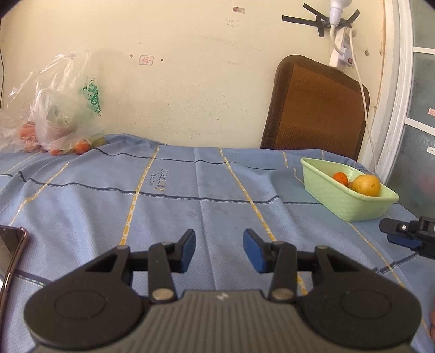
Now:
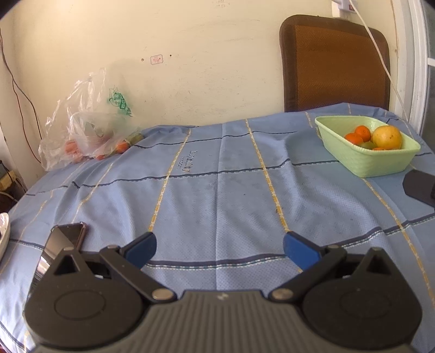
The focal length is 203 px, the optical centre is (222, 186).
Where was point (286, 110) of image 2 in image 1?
[262, 147]
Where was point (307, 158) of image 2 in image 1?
[292, 197]
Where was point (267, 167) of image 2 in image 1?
[254, 202]
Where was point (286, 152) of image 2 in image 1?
[273, 188]
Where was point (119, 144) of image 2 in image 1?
[79, 143]
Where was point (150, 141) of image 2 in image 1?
[113, 148]
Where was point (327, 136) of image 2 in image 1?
[312, 178]
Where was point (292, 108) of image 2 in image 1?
[268, 146]
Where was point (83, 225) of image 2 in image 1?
[24, 233]
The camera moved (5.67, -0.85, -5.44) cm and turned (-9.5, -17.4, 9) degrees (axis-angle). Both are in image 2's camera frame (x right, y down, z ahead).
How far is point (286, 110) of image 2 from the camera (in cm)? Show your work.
Same point in image 1: (262, 147)
Lens distortion: too large to triangulate
Estimated depth ≈ 50.3 cm
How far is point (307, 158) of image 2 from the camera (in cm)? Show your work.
Same point in image 1: (292, 197)
Lens distortion: too large to triangulate
Estimated depth ≈ 32.2 cm
